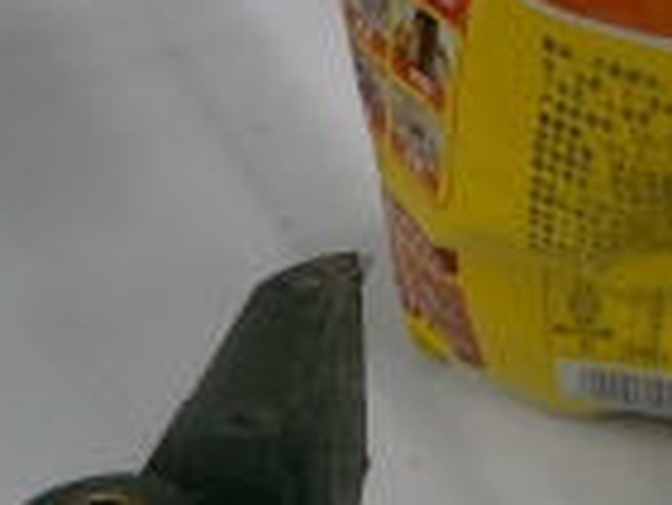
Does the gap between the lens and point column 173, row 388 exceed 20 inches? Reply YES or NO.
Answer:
NO
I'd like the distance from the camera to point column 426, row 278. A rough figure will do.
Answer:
7 inches
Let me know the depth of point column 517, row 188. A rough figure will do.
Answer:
6 inches
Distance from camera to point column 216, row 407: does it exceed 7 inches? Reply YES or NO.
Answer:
NO
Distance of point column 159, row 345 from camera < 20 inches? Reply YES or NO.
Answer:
YES
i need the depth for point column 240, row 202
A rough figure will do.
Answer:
10 inches
